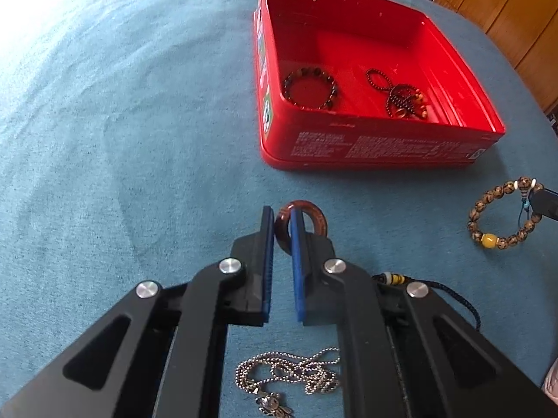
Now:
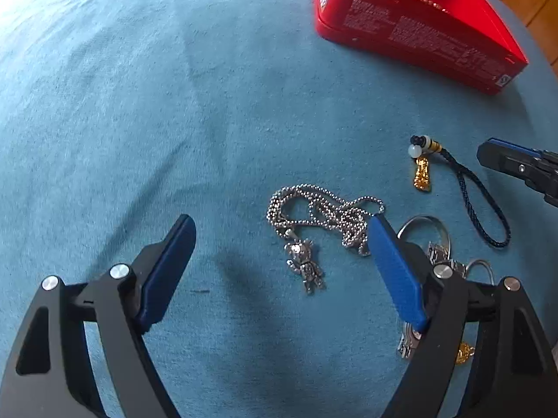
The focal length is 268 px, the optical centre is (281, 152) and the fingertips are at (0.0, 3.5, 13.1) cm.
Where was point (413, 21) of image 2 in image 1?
[373, 138]
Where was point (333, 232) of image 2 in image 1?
[296, 383]
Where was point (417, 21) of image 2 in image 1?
[378, 137]
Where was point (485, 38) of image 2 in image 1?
[457, 128]
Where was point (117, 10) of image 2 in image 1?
[49, 150]
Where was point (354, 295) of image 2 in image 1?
out of view
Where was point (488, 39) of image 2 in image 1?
[460, 128]
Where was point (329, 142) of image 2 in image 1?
[285, 307]
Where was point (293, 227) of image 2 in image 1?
[260, 385]
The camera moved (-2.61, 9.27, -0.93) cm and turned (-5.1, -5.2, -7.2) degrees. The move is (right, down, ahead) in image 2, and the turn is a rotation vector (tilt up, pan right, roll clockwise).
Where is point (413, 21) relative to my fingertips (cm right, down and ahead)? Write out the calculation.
Match in image 1: (373, 138)
Lens distortion: too large to triangulate
Depth by eye: about 18.5 cm
Right of the camera: about 10.9 cm
Down from the camera: about -10.9 cm
From the fingertips = (right, down, depth) - fingertips = (10.9, -10.9, 18.5) - (0.0, 3.5, 13.1) = (10.9, -14.4, 5.4) cm
Between the fingers? no
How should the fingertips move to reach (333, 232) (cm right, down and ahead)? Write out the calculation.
Match in image 1: (296, 383)
Lens distortion: too large to triangulate
Depth by eye: about 14.6 cm
Right of the camera: about 2.9 cm
Down from the camera: about 4.6 cm
From the fingertips = (right, down, depth) - fingertips = (2.9, 4.6, 14.6) - (0.0, 3.5, 13.1) = (2.9, 1.1, 1.5) cm
Between the fingers? maybe
